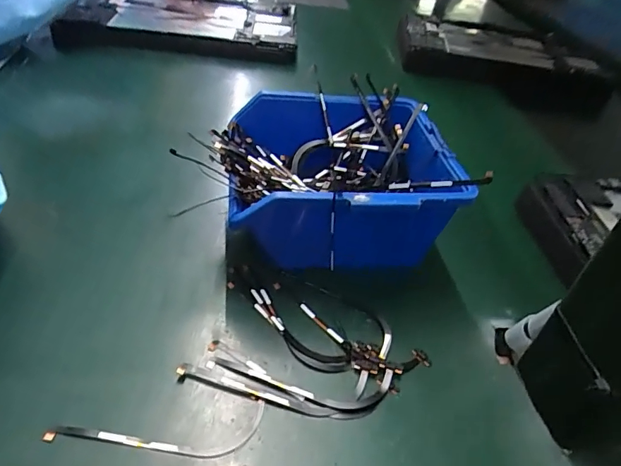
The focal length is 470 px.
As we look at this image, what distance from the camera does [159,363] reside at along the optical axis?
0.210 m

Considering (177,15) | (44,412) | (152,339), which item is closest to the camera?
(44,412)

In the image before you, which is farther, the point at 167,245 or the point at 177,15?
the point at 177,15

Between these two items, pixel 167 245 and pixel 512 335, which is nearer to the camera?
pixel 512 335

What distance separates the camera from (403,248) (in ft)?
0.823

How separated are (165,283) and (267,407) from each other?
0.093m

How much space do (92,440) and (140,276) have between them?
94 millimetres

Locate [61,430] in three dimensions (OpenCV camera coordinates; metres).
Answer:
(-0.097, 0.077, 0.181)

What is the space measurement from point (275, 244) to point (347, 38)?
0.557m

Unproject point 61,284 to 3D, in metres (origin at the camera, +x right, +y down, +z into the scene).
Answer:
(-0.131, 0.027, 0.244)

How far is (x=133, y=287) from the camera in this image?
24.7cm

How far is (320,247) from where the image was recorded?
0.812 feet

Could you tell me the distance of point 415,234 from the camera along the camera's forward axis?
241 millimetres

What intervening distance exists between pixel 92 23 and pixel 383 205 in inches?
16.30

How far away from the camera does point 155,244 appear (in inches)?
10.54

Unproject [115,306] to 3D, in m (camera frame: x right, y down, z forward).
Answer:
(-0.099, 0.037, 0.235)

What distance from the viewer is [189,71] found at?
0.481m

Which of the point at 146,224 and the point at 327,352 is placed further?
the point at 146,224

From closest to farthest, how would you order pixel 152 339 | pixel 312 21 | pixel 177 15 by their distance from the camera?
pixel 152 339 → pixel 177 15 → pixel 312 21

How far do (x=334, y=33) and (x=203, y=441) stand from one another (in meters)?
0.656

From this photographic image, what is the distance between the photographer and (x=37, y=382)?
19.6cm

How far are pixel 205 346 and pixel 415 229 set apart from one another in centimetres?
11.8

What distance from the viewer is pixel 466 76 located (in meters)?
0.562
